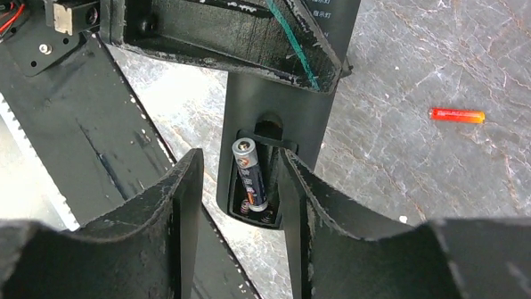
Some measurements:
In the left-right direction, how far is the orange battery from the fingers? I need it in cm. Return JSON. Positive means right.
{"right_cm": 19.4}

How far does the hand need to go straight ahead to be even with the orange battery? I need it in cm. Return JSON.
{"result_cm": 10.4}

